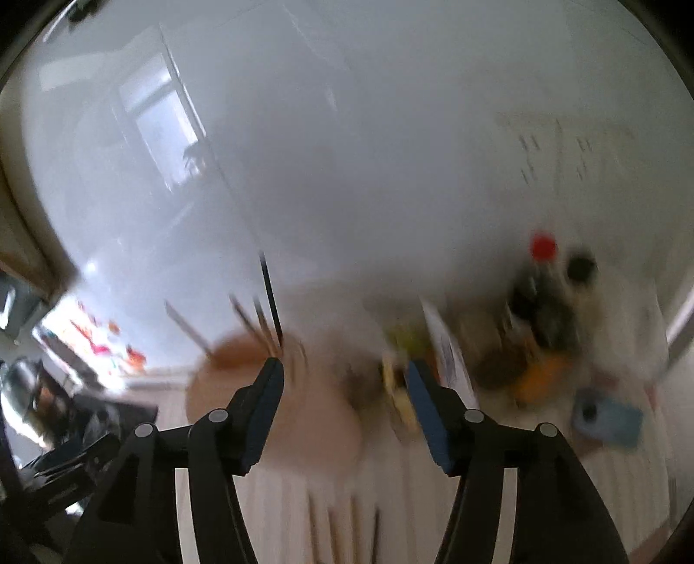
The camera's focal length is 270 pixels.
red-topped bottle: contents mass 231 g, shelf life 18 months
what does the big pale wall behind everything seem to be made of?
It looks like glossy tile or smooth glazed panels.
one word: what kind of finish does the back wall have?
Glossy
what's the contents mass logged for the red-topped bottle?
The contents mass is logged as 231 g.
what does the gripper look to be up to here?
It seems to be handling or sorting the thin sticks around the pinkish container.
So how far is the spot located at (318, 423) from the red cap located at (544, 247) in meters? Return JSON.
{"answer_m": 0.292}
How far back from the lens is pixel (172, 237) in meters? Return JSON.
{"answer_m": 0.272}
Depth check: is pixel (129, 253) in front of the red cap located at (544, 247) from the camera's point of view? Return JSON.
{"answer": false}
